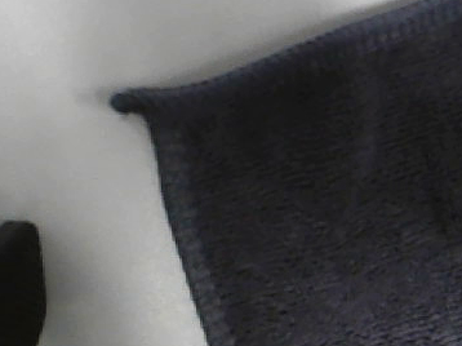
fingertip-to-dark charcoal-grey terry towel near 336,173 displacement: 1.5 cm to the right, 1.3 cm up, 1.3 cm forward
